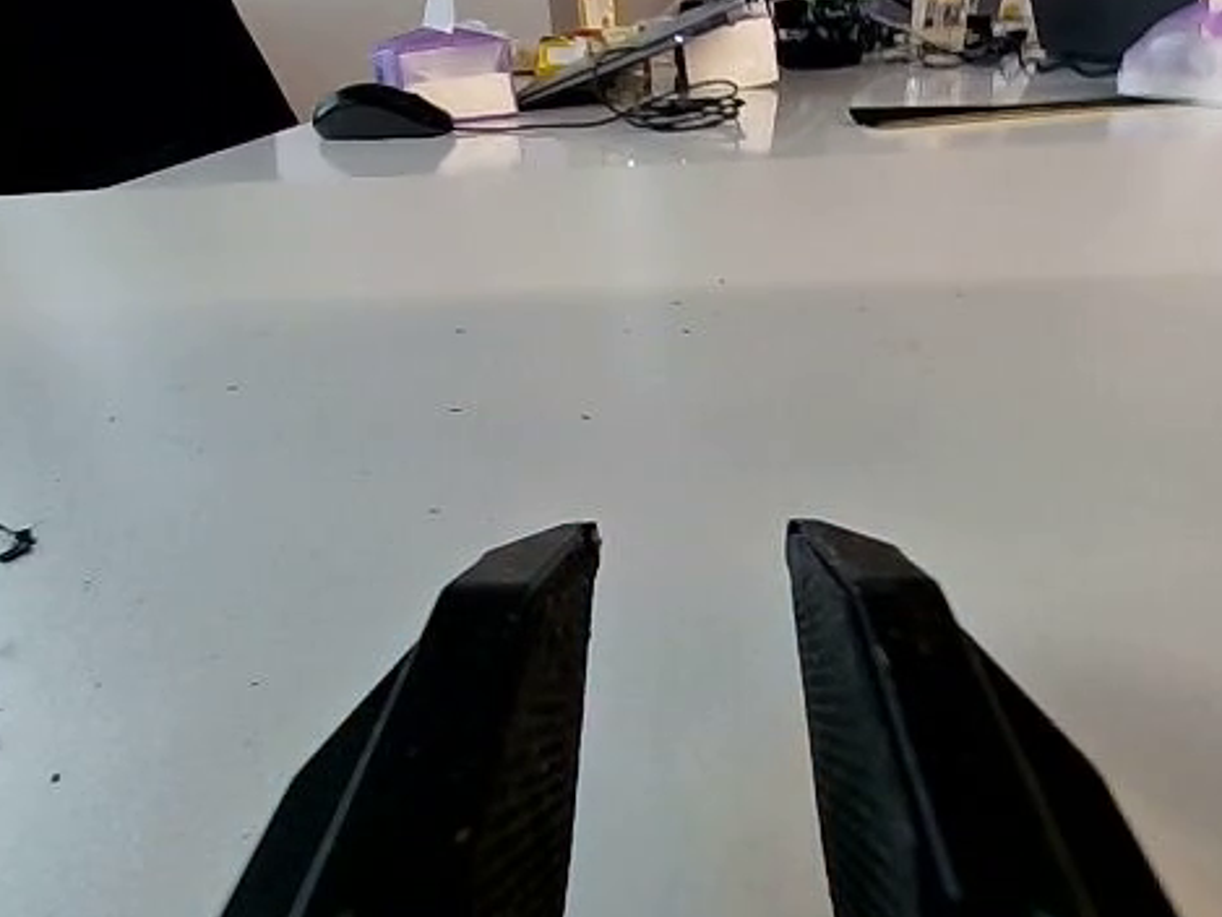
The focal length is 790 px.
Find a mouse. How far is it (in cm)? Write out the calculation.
Position in the image: (376, 115)
Opposite edges: (313, 112), (446, 112)
Span in the image = 446 − 313 = 133 px
Actual span ≈ 11.1 cm
Depth = focal length × actual span ÷ span in the image = 790 × 11.1 ÷ 133 = 65.9 cm
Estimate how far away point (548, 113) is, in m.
0.736
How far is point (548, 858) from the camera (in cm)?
7.4
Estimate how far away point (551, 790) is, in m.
0.075
